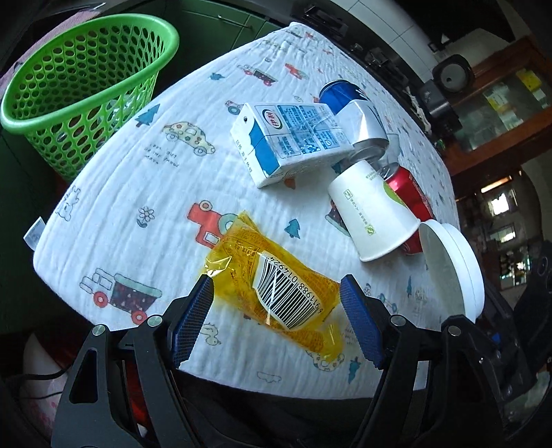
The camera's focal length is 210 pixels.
Would you say pixel (374, 338) is behind pixel (412, 209), depth-wise, from the camera's view? (Y/N) -> N.
What's the length of the vector from pixel (261, 369) to pixel (417, 271)? Tell me briefly. -> My estimate is 28.1 centimetres.
depth from camera for pixel (261, 369)
Tell me briefly. -> Approximately 13.5 centimetres.
Depth-wise, which is further back, pixel (417, 271) or pixel (364, 165)? Tell me briefly. -> Pixel (417, 271), I'd say.
